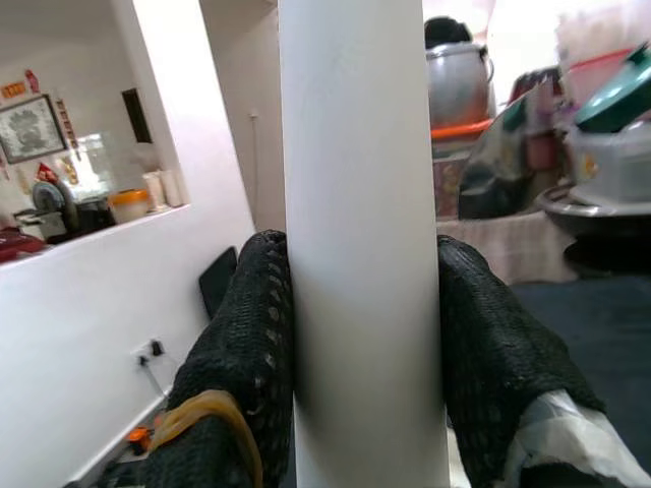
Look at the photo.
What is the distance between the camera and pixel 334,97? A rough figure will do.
Around 7 cm
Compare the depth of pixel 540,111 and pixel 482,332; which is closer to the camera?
Pixel 482,332
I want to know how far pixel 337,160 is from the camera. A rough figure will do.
Around 7 cm
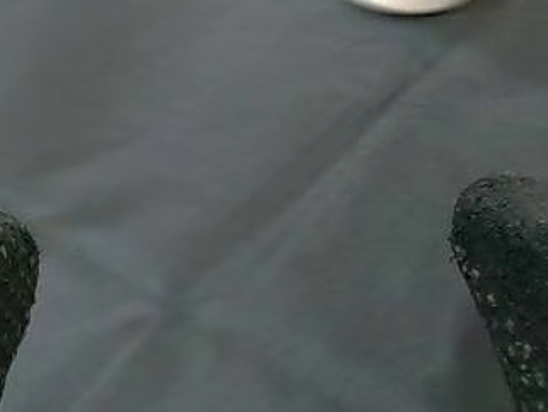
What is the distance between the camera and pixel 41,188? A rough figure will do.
Around 22 cm
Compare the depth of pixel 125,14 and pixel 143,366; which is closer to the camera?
Pixel 143,366
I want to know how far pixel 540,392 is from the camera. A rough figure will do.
Around 8 cm
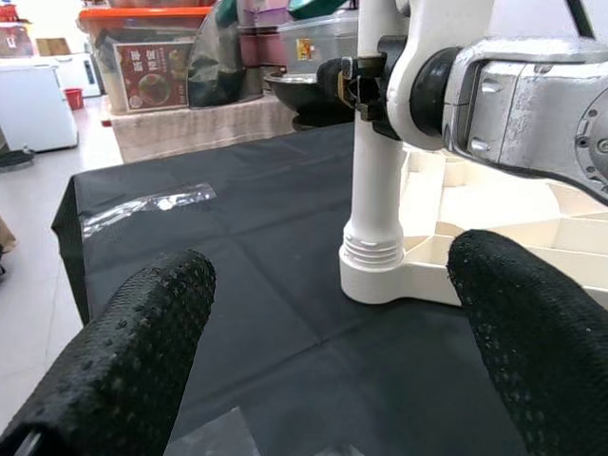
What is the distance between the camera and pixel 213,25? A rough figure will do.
Around 109 cm
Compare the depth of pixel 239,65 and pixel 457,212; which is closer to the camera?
Pixel 457,212
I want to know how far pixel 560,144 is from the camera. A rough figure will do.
Around 15 cm
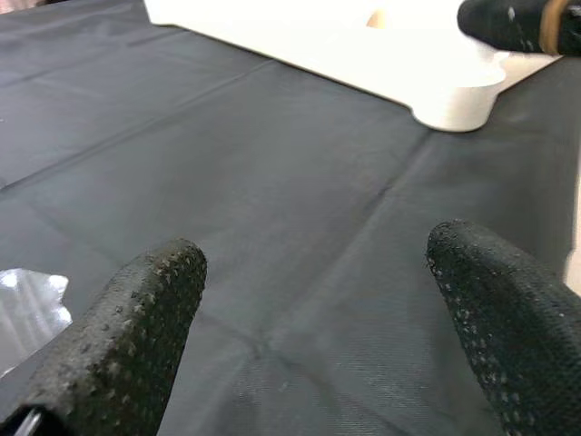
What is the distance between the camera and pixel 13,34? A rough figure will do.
Around 50 cm
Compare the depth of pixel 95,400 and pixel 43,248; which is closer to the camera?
Pixel 95,400
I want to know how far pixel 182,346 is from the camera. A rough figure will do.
Around 8 cm
